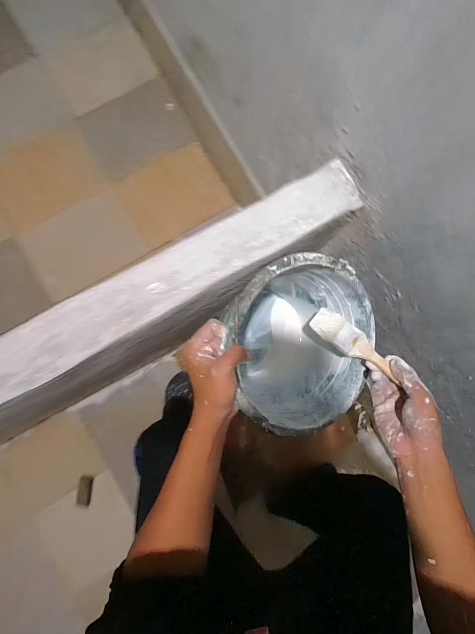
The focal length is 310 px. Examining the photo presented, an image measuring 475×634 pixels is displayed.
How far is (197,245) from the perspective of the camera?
0.52 m

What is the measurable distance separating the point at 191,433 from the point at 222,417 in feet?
0.14

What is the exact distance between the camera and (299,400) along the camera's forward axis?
1.675 feet

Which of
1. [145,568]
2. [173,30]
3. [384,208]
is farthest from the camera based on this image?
[173,30]

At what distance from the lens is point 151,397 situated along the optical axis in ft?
3.75

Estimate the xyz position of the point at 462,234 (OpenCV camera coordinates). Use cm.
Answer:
(29.6, -10.9, 40.7)

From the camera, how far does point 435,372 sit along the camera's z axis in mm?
638

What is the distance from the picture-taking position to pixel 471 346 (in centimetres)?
50.9

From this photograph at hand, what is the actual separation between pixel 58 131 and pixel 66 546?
161.1 centimetres

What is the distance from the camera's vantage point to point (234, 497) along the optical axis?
3.441ft

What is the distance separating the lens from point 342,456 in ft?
3.55

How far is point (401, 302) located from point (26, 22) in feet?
5.90

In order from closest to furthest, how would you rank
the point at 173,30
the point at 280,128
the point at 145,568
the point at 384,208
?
the point at 145,568 < the point at 384,208 < the point at 280,128 < the point at 173,30

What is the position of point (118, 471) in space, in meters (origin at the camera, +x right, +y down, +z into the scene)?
(-0.426, 0.553, 1.113)

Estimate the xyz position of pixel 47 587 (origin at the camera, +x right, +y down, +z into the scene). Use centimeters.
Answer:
(-67.2, 95.4, 109.6)

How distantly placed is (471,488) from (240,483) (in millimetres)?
661

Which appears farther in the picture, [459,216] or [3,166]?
[3,166]

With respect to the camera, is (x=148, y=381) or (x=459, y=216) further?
(x=148, y=381)

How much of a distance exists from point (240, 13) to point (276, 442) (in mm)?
1167

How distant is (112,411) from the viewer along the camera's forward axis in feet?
3.68

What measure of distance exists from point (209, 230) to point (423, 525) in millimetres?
511

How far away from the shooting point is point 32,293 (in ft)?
4.22

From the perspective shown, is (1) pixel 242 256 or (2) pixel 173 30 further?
(2) pixel 173 30
